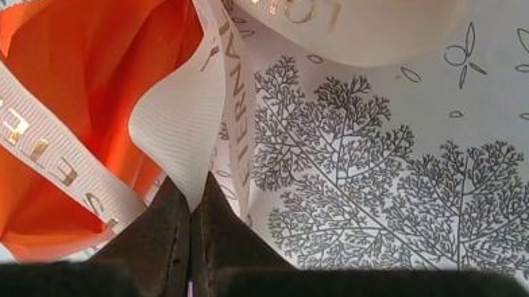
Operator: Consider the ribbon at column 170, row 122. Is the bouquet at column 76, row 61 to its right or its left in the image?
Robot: left
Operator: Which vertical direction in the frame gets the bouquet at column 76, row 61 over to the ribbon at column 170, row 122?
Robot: down
